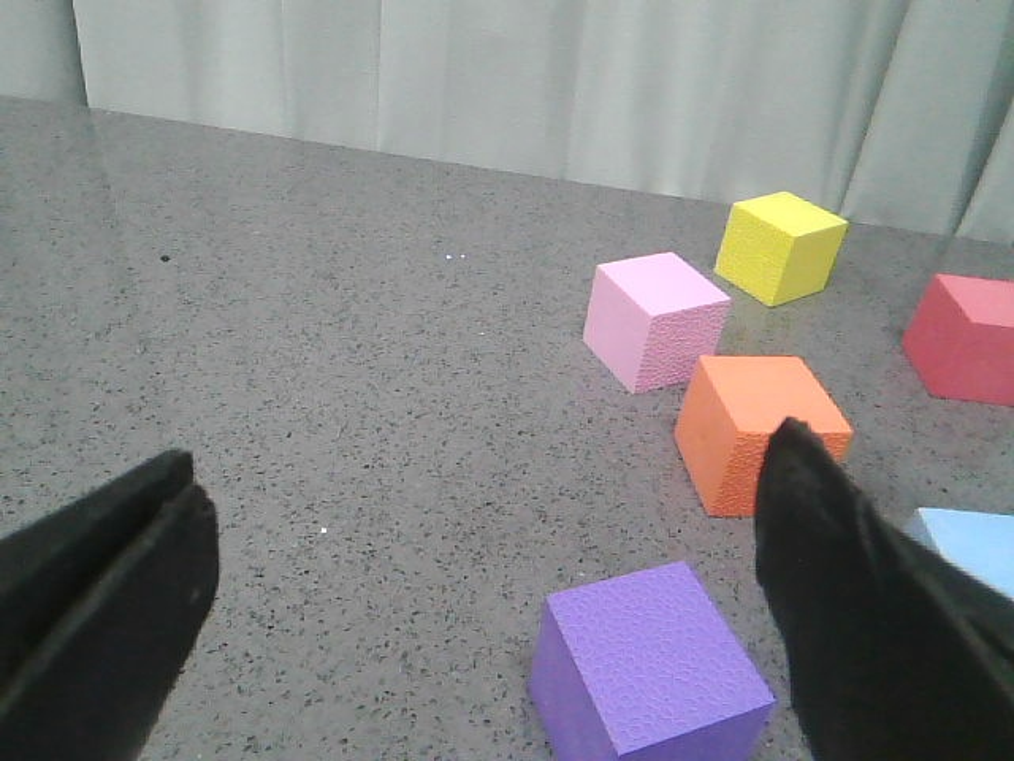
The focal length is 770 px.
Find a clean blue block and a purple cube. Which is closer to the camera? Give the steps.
Clean blue block: at (968, 549), depth ≈ 32.7 cm
Purple cube: at (648, 666), depth ≈ 26.6 cm
Comparison: 26.6 < 32.7
Closer: purple cube
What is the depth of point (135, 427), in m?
0.418
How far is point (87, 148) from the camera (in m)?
0.696
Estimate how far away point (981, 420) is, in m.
0.499
